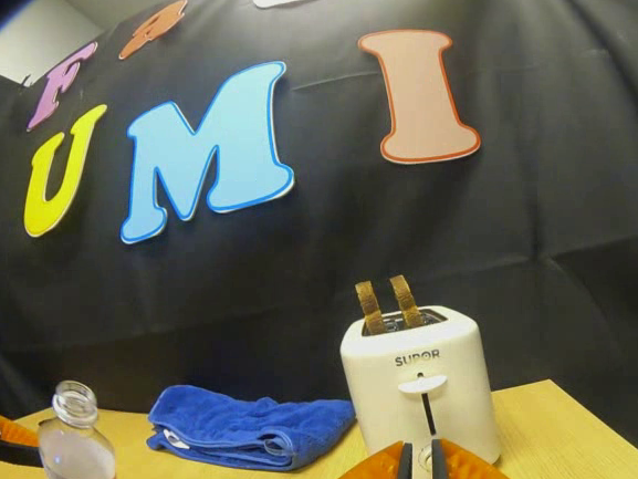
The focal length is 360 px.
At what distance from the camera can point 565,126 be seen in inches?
17.73

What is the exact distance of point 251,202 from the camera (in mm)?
545

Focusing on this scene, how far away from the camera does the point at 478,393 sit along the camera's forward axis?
0.784 feet

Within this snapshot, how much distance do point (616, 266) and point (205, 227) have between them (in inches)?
25.03

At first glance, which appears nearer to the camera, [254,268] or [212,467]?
[212,467]

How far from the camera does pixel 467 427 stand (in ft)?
0.76

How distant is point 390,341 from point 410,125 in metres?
0.42

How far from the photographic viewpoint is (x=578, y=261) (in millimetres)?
412

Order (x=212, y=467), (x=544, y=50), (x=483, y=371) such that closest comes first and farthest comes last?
(x=483, y=371) < (x=212, y=467) < (x=544, y=50)

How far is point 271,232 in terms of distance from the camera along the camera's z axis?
54.3 cm

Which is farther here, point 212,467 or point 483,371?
point 212,467

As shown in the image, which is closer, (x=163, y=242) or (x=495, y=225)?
(x=495, y=225)

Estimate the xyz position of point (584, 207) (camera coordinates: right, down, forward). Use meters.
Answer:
(0.385, -0.070, 0.413)

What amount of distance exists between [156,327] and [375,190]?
1.510 feet

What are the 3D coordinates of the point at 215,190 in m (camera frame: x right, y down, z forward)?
(-0.175, -0.093, 0.563)

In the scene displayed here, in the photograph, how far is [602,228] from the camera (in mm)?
386

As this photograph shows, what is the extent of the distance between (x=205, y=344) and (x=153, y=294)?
0.14 metres

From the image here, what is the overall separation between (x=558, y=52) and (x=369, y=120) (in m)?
0.40

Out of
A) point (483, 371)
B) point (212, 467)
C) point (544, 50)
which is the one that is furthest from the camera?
point (544, 50)

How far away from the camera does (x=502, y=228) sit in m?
0.49

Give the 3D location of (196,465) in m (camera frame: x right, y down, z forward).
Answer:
(-0.191, 0.318, 0.359)

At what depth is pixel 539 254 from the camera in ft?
1.51

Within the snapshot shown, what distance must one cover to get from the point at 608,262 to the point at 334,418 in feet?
1.51
